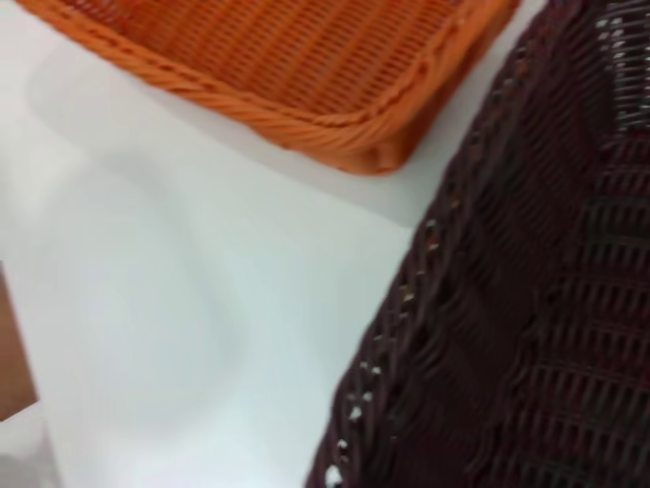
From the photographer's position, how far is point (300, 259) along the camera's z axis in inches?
12.89

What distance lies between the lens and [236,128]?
37.5 cm

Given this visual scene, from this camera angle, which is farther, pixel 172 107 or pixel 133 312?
pixel 172 107

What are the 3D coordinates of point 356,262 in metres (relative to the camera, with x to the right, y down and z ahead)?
(0.013, 0.009, 0.321)

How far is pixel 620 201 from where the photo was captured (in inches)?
11.26

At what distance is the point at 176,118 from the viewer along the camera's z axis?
38.8 centimetres

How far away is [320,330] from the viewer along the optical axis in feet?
1.009

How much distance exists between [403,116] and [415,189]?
0.091 m

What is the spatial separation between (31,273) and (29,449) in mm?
100

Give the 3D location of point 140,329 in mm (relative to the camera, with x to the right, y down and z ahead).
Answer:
(-101, 45, 327)

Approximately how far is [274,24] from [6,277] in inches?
8.64

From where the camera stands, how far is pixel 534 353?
0.870ft

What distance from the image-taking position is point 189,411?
30.3 cm

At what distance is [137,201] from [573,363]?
0.826 ft

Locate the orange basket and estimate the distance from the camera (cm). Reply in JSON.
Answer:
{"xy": [334, 90], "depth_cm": 35.4}

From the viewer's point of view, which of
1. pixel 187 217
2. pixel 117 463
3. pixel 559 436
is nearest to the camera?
pixel 559 436

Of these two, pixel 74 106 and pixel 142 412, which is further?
pixel 74 106

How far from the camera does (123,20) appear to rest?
41.0 centimetres
